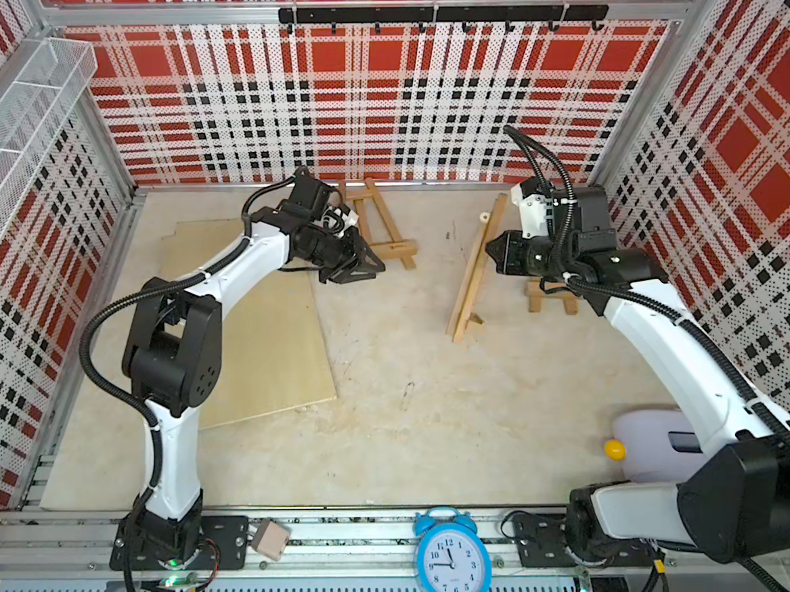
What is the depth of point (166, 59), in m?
1.009
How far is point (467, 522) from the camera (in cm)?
75.6
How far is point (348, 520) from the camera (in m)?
0.781
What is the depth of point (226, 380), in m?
0.898
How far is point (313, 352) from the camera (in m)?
0.930
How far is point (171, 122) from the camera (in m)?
1.128
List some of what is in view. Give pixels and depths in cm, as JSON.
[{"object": "blue alarm clock", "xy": [456, 570], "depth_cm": 70.3}, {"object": "black hook rail", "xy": [332, 13], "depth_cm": 89.8}, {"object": "small brown square block", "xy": [270, 539], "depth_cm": 73.7}]
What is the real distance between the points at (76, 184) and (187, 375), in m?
0.716
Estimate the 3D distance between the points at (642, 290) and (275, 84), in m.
0.806
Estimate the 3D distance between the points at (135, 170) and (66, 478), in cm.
69.7
